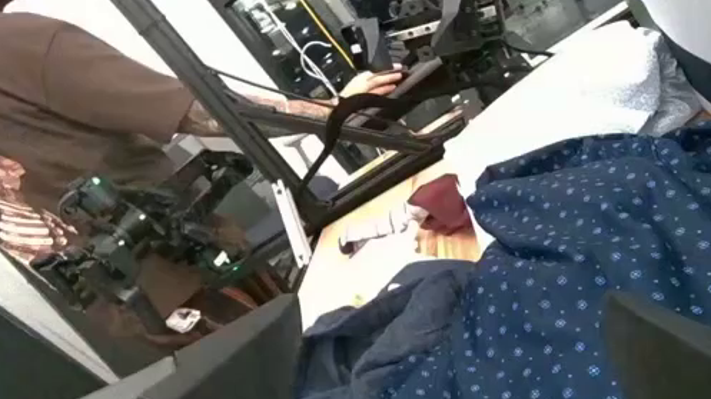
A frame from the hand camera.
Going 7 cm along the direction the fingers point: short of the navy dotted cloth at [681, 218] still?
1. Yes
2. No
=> 1. Yes
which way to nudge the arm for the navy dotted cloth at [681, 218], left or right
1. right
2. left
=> 1. right
